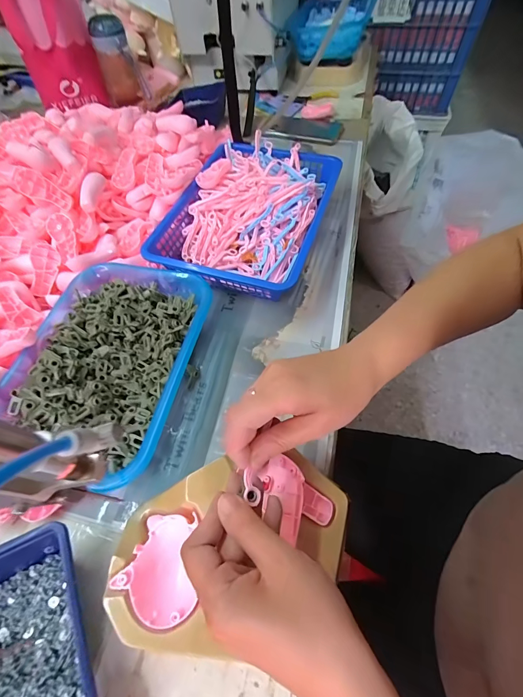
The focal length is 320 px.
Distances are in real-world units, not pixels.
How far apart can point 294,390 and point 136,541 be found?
0.656 feet

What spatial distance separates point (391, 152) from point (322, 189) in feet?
2.686

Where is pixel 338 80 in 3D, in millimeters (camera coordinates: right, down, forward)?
(183, -630, 762)

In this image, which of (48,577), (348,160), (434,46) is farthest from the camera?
(434,46)

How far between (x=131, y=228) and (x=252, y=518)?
43.6cm

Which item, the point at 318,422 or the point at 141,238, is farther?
the point at 141,238

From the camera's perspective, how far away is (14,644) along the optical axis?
26.0 centimetres

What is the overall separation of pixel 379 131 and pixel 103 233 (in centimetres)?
98.6

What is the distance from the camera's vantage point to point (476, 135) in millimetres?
817

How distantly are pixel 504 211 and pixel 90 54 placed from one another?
1.246 m

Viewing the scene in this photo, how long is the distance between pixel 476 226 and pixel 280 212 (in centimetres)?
105.5

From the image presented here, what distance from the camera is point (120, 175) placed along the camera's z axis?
1.558 ft

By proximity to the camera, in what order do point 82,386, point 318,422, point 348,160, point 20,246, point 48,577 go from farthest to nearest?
point 348,160 > point 20,246 > point 82,386 > point 48,577 > point 318,422

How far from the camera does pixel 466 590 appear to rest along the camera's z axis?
295 mm

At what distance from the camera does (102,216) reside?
1.570 feet

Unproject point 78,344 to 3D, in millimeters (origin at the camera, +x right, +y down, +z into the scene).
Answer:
(-207, -5, 365)

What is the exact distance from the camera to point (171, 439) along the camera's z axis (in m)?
0.378

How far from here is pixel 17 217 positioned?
44.6 cm

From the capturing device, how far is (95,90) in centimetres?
65.7

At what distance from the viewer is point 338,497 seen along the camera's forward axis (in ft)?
0.956

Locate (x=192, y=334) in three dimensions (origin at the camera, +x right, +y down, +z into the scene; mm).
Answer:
(-80, -16, 375)

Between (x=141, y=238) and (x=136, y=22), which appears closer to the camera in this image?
(x=141, y=238)
